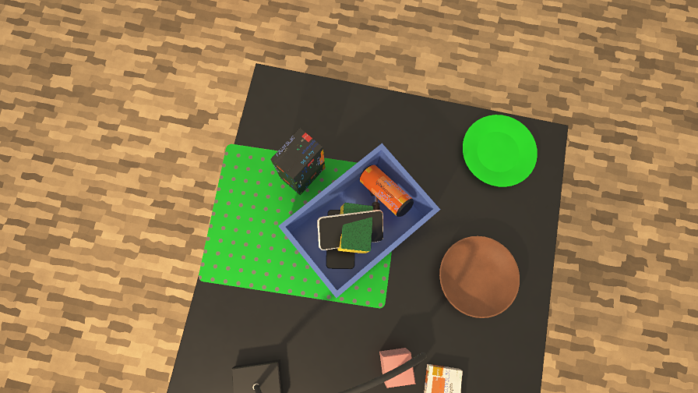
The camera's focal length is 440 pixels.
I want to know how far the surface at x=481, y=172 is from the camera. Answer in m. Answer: That's 1.104 m.
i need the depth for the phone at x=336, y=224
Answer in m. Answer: The depth is 0.961 m.
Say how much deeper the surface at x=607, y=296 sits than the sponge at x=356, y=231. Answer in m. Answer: About 0.732 m further away.
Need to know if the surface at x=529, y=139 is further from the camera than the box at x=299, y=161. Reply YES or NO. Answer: YES.
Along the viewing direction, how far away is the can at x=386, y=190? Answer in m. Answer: Roughly 0.982 m.
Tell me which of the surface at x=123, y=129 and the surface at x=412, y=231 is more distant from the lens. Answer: I'd go with the surface at x=123, y=129.
